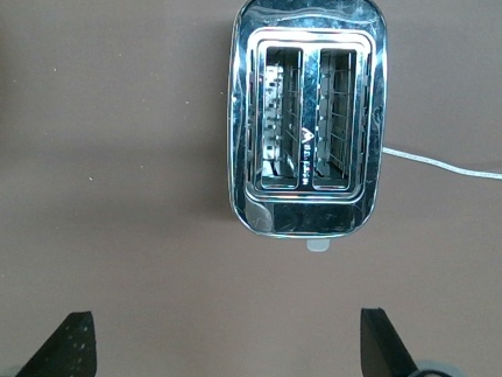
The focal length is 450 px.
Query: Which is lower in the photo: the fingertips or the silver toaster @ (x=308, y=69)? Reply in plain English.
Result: In the photo, the fingertips appear lower than the silver toaster @ (x=308, y=69).
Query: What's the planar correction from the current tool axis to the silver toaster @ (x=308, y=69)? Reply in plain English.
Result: For the TCP to aim directly at the silver toaster, the required in-plane correction is 62 millimetres to the right and 109 millimetres up.
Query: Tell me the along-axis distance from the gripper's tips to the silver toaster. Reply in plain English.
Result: Counting only the direction the gripper points, the silver toaster is ahead of the jaw tips by 289 millimetres.
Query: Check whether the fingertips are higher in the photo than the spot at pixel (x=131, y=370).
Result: Yes.
